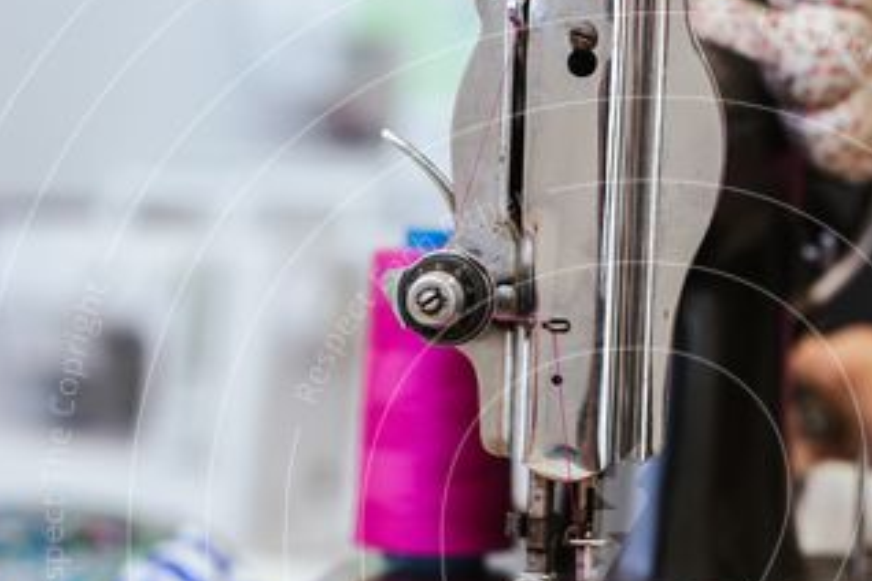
How far would I have to move to get from the magenta thread spool at (423, 445) to the metal sewing machine head at (571, 237) in a straight line in centimeters? Leave out the unit.
=> 14.1
What depth does the camera see the magenta thread spool at (423, 445) at in centimeters? Leave out the unit.
=> 105.2
Estimate depth: the sewing machine at (612, 338). Report lengths in centimeters. Leave out the unit.
=> 93.8
Where along the depth axis is the metal sewing machine head at (571, 237), counting from the camera in centimeters? Leave out the unit.
=> 92.9
Tell me the distance between the sewing machine at (612, 338) and the surface at (536, 130). Report lengths in centimeters. Leave out the unit.
=> 6.1
What's the distance to the surface at (607, 338) from the camera position in centimeters? Leave out the unit.
=> 93.7
From where this photo was taken, how far away is the surface at (637, 206) in centimeters? Leave out the unit.
=> 93.8
